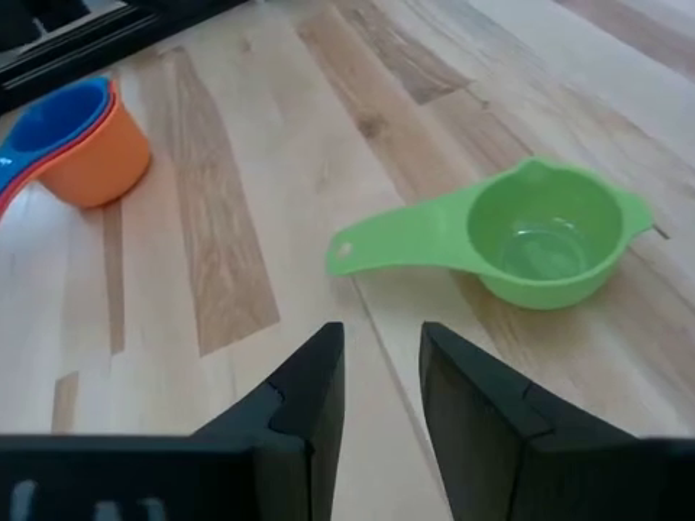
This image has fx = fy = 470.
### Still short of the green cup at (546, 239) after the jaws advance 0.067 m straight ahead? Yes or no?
Yes.

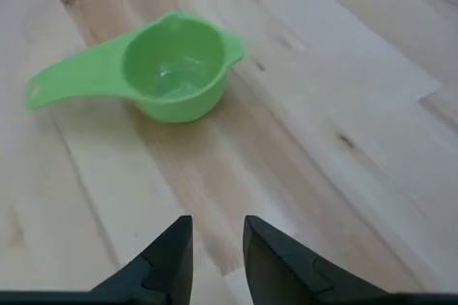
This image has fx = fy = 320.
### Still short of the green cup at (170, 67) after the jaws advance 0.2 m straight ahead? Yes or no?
No.

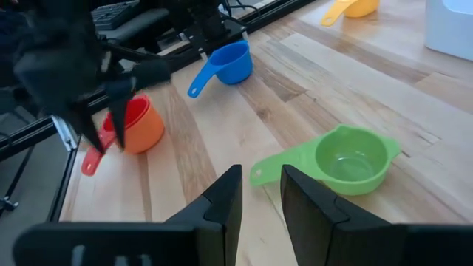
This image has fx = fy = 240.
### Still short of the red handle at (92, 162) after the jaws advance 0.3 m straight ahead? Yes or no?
No.

